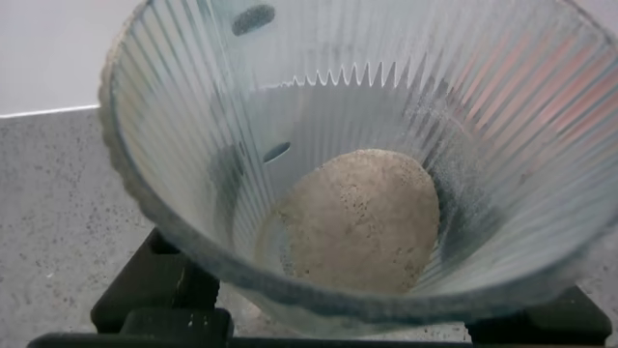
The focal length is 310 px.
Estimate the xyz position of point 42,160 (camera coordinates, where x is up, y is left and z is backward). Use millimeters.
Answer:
(12, 270, -319)

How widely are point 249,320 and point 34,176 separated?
0.267 metres

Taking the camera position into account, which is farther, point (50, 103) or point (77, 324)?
point (50, 103)

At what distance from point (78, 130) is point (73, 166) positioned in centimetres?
5.0

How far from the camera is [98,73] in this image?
323mm

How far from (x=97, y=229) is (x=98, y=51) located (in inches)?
6.81

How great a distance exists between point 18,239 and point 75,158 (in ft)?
0.291

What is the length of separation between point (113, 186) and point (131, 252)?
2.99 inches

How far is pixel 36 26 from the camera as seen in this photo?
28.0cm

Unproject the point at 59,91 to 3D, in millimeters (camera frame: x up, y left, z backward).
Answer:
(89, 266, -337)

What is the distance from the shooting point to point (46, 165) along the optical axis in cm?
31.6

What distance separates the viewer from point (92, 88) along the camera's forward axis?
0.337 meters

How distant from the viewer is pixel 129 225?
0.896 ft

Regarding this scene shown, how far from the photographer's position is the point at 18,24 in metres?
0.278

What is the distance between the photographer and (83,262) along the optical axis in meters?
0.258

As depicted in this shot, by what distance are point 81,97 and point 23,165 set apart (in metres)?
0.091

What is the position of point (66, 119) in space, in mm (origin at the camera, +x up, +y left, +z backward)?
(61, 268, -350)

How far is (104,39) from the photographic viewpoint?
293mm

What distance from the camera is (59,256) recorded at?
0.859 feet

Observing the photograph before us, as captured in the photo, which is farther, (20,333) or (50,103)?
(50,103)
